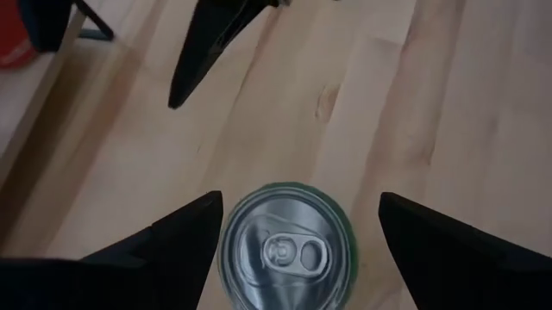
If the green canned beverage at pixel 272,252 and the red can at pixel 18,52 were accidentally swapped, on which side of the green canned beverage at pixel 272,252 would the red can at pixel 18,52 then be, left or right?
right

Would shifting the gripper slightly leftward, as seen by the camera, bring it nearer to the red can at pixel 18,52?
yes

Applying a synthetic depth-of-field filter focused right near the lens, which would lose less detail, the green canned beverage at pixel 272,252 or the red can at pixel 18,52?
the green canned beverage

